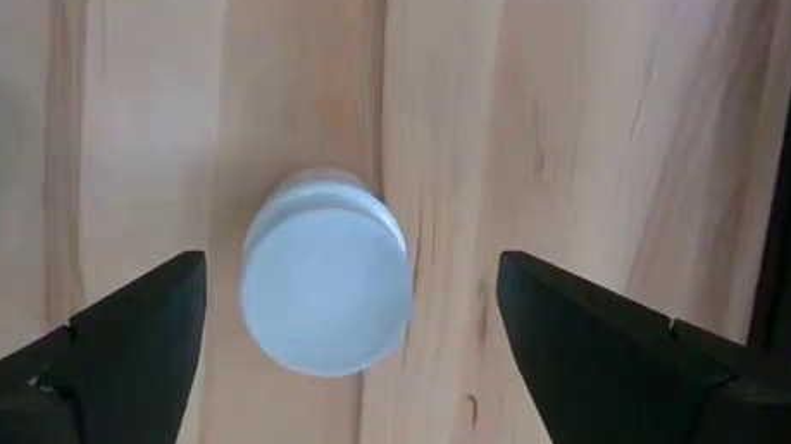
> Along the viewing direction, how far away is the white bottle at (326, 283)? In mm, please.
Roughly 113 mm.
